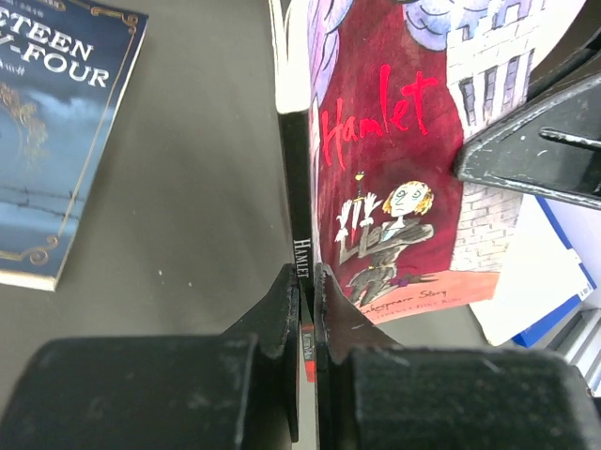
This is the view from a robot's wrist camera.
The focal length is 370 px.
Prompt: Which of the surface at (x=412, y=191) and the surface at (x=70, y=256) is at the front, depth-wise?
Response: surface at (x=412, y=191)

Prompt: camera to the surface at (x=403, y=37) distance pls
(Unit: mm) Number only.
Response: 111

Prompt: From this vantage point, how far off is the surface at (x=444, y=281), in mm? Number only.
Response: 193

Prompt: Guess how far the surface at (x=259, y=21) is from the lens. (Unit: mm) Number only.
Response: 410

